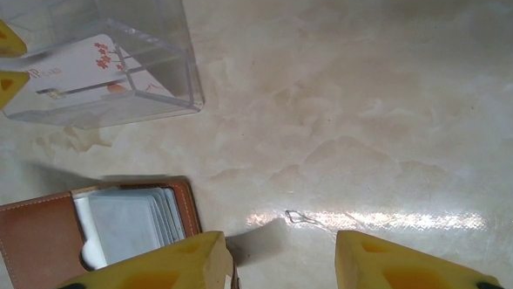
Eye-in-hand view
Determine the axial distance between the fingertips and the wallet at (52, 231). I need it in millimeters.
122
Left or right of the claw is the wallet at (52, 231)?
left
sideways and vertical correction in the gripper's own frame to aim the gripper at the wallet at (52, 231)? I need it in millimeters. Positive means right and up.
-168, -113
